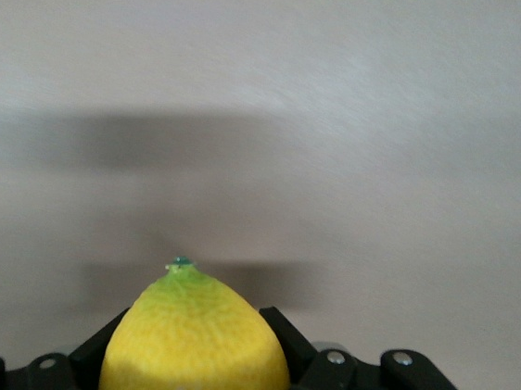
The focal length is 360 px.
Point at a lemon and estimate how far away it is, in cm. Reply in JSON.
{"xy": [190, 344], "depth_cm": 10.0}
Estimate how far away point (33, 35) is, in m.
0.170
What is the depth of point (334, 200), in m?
0.177
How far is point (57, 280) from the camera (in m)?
0.192
